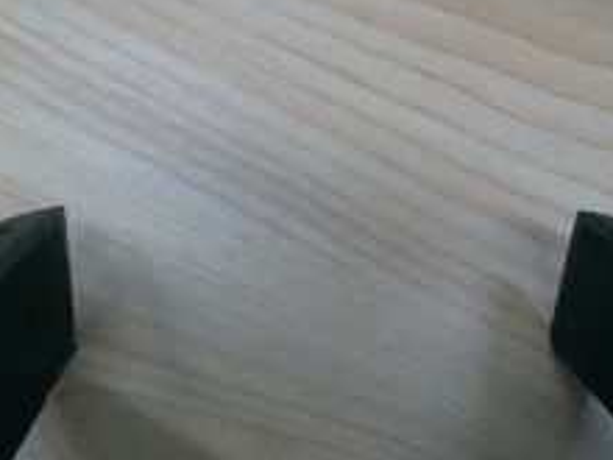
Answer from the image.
Please tell me the depth of the point at [422, 230] as seen from the camera. -> around 114 mm
Between the point at [366, 168] and the point at [430, 174], what's the distance? -> around 12 mm
Report the point-to-point distance between the point at [438, 430] and the point at [346, 383]. -> around 16 mm
